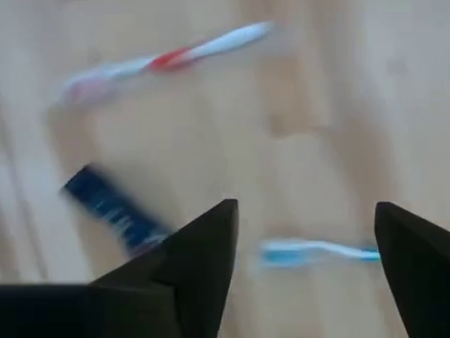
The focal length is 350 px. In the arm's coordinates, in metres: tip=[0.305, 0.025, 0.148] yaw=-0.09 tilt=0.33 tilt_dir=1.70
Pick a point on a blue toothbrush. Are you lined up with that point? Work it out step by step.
Blue toothbrush: at (318, 251)
Spot straight below the gripper: (304, 171)
Gap right in the image: about 0.012 m
Gap up in the image: about -0.062 m
Image right, in the arm's axes = (cos(yaw), sin(yaw)) = (cos(-0.09), sin(-0.09)) = (0.996, -0.090)
Image up, in the arm's axes = (-sin(yaw), cos(yaw)) = (0.090, 0.996)
Move = gap right * image right + gap up * image up = 0.012 * (0.996, -0.090) + (-0.062) * (0.090, 0.996) = (0.006, -0.063) m
Goal = tip + move = (0.305, 0.025) + (0.006, -0.063) = (0.311, -0.038) m
Length of the move = sqrt(0.006^2 + (-0.063)^2) = 0.063 m
Lined up (within 0.02 m)? 0.063 >= 0.02, so no
